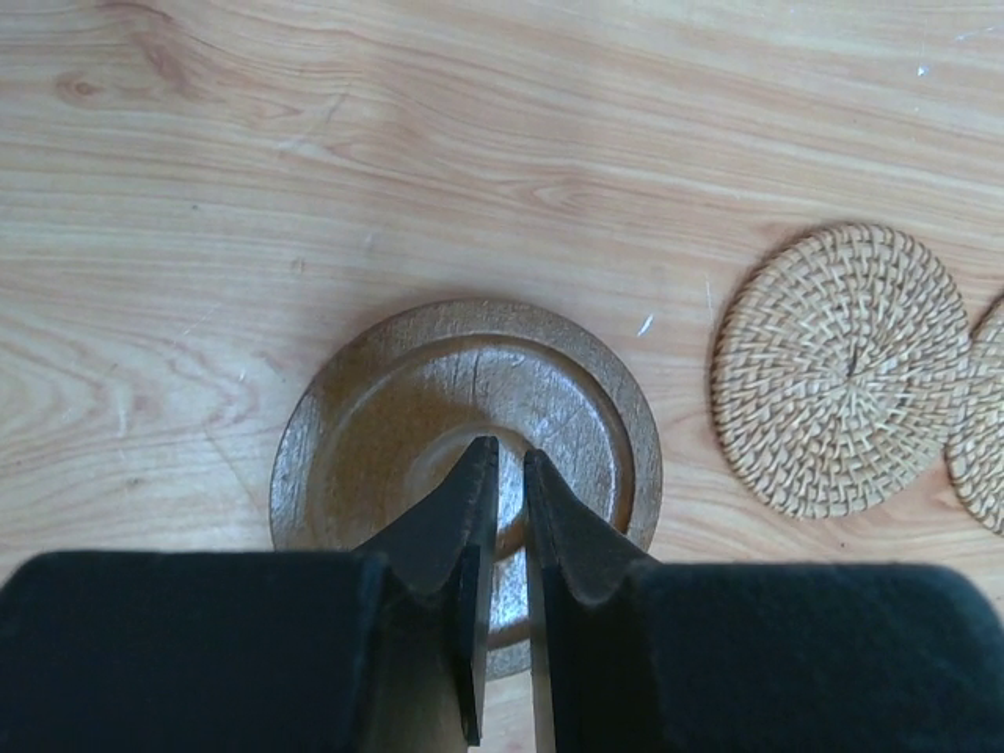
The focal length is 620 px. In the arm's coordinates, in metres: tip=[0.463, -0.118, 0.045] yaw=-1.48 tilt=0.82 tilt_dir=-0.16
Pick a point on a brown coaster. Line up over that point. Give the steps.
Brown coaster: pixel (451, 372)
Going straight down, the gripper lands at: (484, 438)
Gap right in the picture: about -0.011 m
Gap up in the picture: about 0.019 m
Picture right, in the arm's axes = (cos(yaw), sin(yaw)) = (cos(-1.48), sin(-1.48)) = (0.091, -0.996)
Picture up, in the arm's axes = (-sin(yaw), cos(yaw)) = (0.996, 0.091)
Move = gap right * picture right + gap up * picture up = -0.011 * (0.091, -0.996) + 0.019 * (0.996, 0.091) = (0.018, 0.013) m
New position = tip + move = (0.463, -0.118) + (0.018, 0.013) = (0.481, -0.105) m
Distance to move = sqrt(0.018^2 + 0.013^2) = 0.022 m
Already lined up (within 0.02 m)? 0.022 >= 0.02, so no
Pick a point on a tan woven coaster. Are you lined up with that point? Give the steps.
Tan woven coaster: pixel (841, 353)
Going straight down, the gripper lands at: (484, 438)
Gap right in the picture: about 0.122 m
Gap up in the picture: about 0.026 m
Picture right, in the arm's axes = (cos(yaw), sin(yaw)) = (cos(-1.48), sin(-1.48)) = (0.091, -0.996)
Picture up, in the arm's axes = (-sin(yaw), cos(yaw)) = (0.996, 0.091)
Move = gap right * picture right + gap up * picture up = 0.122 * (0.091, -0.996) + 0.026 * (0.996, 0.091) = (0.037, -0.119) m
New position = tip + move = (0.463, -0.118) + (0.037, -0.119) = (0.500, -0.237) m
Distance to move = sqrt(0.037^2 + (-0.119)^2) = 0.125 m
Lined up (within 0.02 m)? 0.125 >= 0.02, so no
